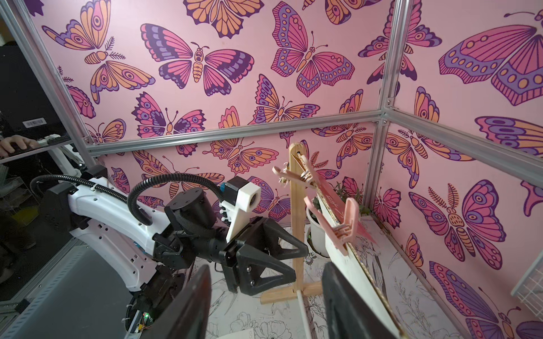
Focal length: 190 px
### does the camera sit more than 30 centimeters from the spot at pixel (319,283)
Yes

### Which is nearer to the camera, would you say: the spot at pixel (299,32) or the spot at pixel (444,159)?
The spot at pixel (444,159)

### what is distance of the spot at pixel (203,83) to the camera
59.8 centimeters

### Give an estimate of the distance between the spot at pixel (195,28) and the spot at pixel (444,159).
73.9 centimeters

